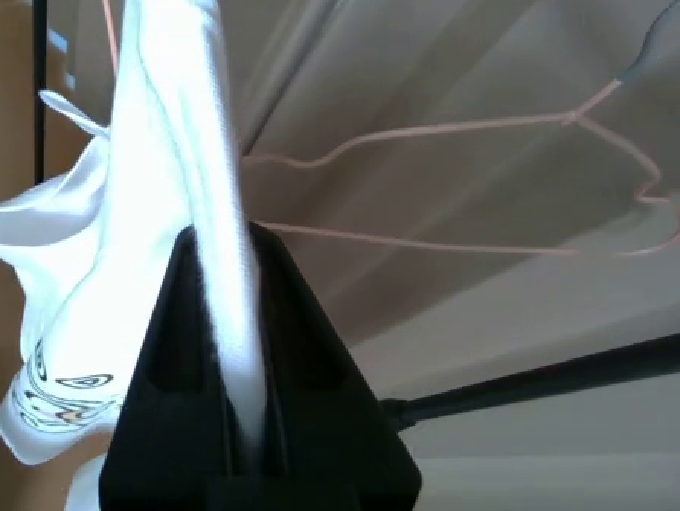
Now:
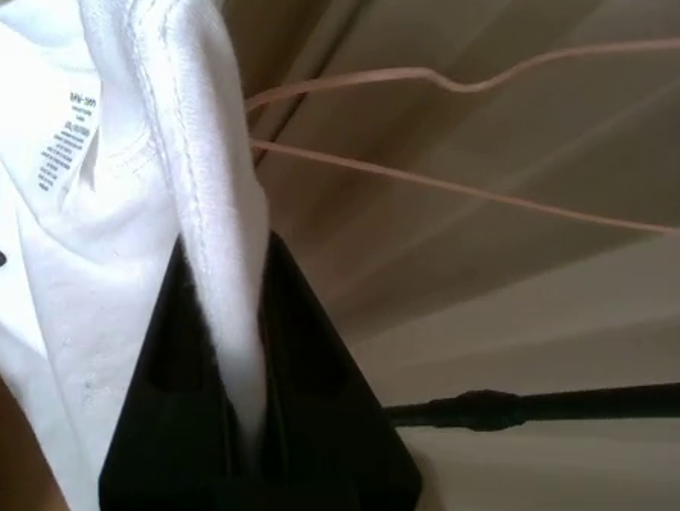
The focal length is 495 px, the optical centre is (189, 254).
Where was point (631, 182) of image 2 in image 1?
[514, 221]
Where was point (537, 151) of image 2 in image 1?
[441, 195]
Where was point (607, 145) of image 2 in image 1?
[492, 190]
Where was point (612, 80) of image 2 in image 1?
[487, 136]
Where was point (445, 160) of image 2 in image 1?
[370, 204]
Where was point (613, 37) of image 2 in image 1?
[483, 102]
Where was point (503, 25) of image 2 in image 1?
[402, 89]
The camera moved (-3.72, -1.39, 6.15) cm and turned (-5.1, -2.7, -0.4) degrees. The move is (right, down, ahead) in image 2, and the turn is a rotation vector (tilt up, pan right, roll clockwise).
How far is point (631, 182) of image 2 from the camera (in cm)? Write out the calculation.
In image 1: (514, 221)
Lens distortion: too large to triangulate
Estimated depth ≈ 50.3 cm
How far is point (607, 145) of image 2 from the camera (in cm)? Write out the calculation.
In image 1: (492, 190)
Lens distortion: too large to triangulate
Estimated depth ≈ 50.1 cm
